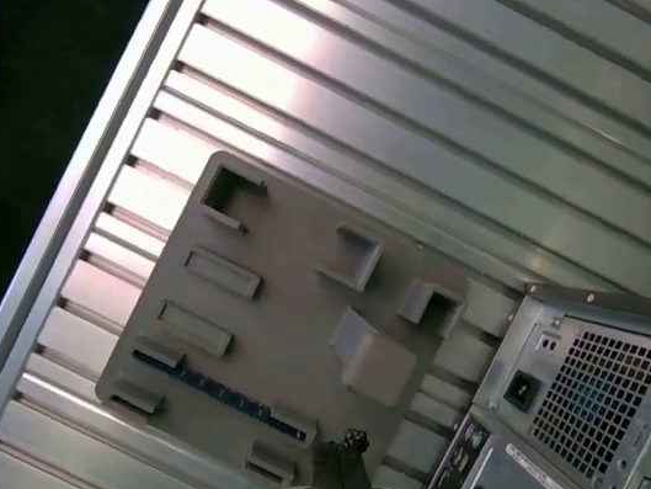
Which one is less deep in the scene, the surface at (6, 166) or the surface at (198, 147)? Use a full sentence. Depth-wise, of the surface at (6, 166) and the surface at (198, 147), the nearer is the surface at (198, 147).
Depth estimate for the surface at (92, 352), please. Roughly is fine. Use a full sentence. In this image, the depth of the surface at (92, 352) is roughly 14 inches.
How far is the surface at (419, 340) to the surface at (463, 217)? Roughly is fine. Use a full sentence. Between the surface at (419, 340) and the surface at (463, 217), the distance is 4 inches.
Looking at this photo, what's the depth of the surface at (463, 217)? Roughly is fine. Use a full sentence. The surface at (463, 217) lies at roughly 15 inches from the camera.
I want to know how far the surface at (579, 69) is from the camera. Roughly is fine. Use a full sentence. From where the picture was taken, the surface at (579, 69) is about 15 inches away.
